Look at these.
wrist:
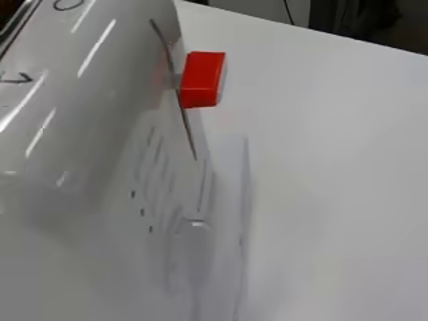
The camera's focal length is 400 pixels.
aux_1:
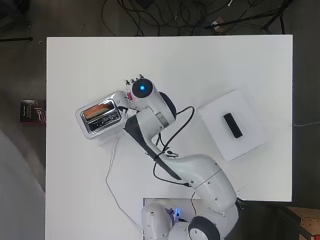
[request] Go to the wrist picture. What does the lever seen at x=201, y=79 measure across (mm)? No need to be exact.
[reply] ~22 mm
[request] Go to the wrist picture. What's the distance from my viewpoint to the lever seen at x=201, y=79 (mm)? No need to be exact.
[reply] ~205 mm
